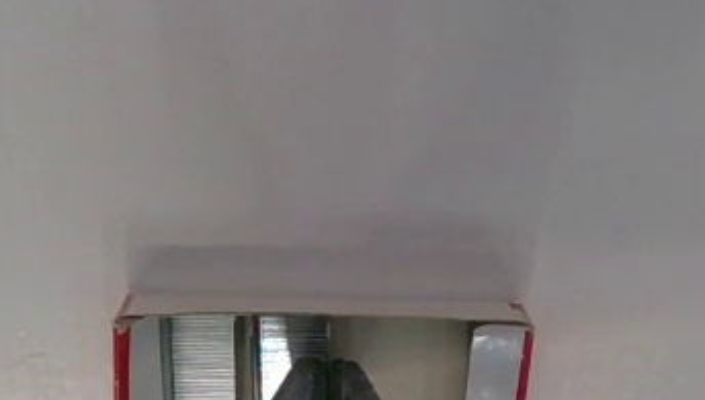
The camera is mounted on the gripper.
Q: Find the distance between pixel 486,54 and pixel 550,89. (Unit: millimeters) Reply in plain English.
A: Around 11 millimeters.
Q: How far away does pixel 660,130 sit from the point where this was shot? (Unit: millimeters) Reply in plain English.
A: I'd estimate 141 millimeters.
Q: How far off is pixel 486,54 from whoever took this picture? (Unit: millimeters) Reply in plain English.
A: About 138 millimeters from the camera.
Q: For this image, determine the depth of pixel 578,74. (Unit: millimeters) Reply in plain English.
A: 139 millimeters.
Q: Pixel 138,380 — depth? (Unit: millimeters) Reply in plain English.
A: 145 millimeters from the camera.
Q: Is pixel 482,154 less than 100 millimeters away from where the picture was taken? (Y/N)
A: N
